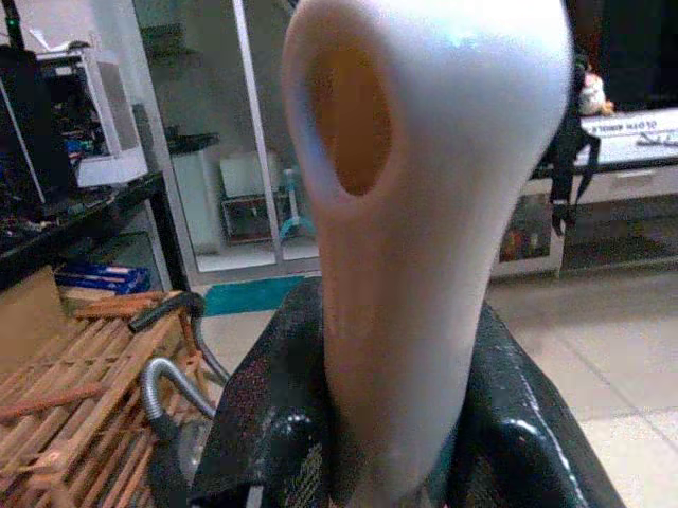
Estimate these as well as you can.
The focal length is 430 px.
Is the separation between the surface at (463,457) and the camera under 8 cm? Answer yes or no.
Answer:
yes
